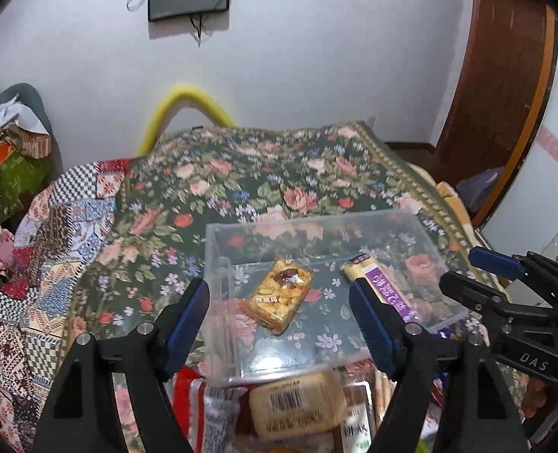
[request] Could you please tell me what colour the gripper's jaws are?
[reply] The gripper's jaws are black.
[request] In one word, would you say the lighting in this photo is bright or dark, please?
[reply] Bright
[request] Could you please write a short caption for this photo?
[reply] A clear plastic box holding two wrapped snacks sits on floral fabric, with more packets in front of it.
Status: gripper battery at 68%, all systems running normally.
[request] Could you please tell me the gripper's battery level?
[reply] The gripper's battery level is 68%.
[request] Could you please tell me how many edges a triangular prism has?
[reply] Nine edges
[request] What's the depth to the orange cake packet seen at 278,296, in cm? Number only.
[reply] 23.3
